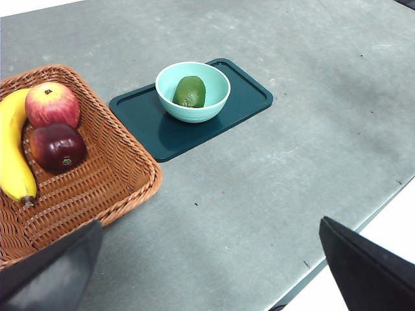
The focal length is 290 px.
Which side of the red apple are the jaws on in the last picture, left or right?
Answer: right
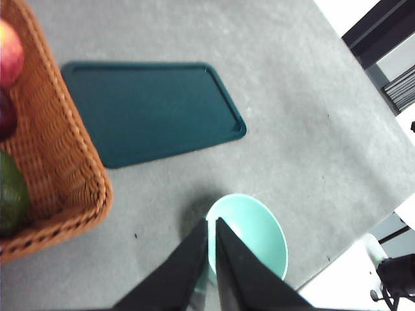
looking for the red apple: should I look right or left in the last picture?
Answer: left
